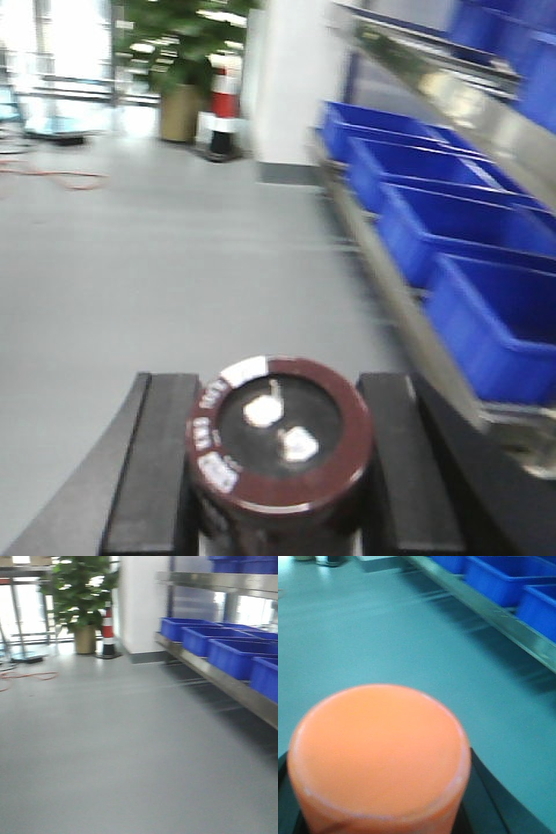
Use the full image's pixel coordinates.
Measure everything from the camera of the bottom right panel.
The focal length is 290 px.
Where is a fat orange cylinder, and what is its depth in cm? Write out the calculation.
Position in the image: (379, 751)
Opposite edges: (287, 761), (470, 761)
Size in pixels = 470 − 287 = 183 px
Actual size ≈ 4.9 cm
Distance from the camera = focal length × actual size / size in pixels = 290 × 4.9 / 183 = 7.8 cm
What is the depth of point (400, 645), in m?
2.11
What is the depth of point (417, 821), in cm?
6.5
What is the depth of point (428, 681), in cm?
170.5
